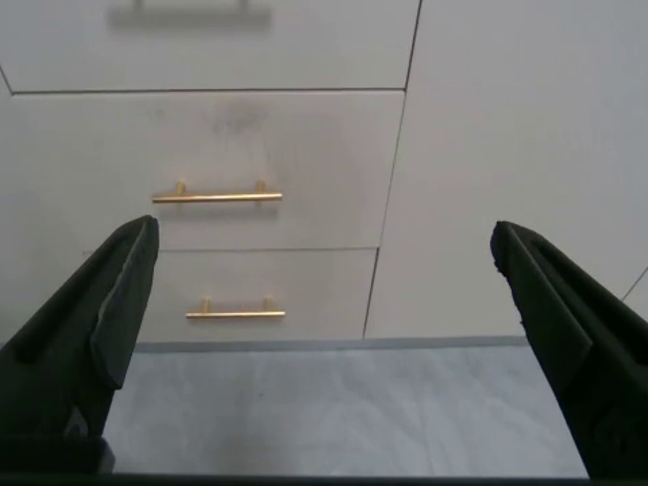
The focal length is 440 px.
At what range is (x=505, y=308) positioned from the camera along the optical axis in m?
0.701

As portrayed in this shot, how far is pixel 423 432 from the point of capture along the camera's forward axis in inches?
28.30

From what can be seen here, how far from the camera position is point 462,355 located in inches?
32.60

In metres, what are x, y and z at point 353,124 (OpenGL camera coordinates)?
(0.029, 0.122, -0.458)

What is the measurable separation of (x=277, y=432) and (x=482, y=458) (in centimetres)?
32.2

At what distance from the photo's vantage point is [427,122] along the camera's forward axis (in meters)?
0.463

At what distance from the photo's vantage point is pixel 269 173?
49.0cm

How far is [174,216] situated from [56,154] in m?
0.144

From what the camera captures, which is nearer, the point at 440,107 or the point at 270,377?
the point at 440,107

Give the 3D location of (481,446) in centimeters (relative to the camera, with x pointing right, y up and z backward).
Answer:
(24.7, -32.2, -70.9)

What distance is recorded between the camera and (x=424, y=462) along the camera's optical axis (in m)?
0.687

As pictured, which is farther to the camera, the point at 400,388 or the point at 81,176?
the point at 400,388

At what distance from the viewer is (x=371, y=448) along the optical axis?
0.696 metres

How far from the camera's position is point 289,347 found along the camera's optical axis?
2.638 ft

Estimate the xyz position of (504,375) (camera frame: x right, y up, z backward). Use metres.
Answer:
(0.318, -0.237, -0.800)

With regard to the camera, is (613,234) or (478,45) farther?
(613,234)

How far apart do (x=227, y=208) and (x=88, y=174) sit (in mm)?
160

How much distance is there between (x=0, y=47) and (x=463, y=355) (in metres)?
0.809

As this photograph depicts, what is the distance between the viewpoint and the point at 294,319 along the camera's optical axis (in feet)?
2.215

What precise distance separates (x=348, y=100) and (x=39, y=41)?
0.291 metres

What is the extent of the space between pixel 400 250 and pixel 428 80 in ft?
0.752
